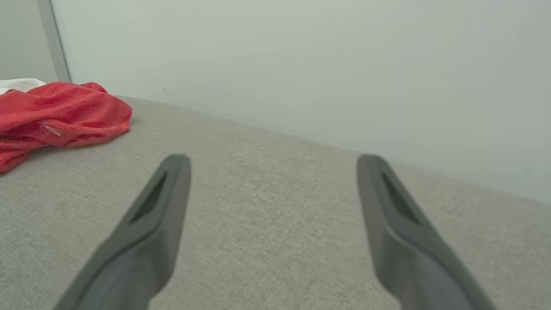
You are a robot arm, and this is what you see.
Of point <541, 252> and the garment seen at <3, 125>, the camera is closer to point <541, 252>.
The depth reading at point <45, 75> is 99.0 centimeters.
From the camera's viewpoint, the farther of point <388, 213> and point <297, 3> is point <297, 3>.
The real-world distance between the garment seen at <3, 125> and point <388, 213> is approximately 42.2 centimeters.
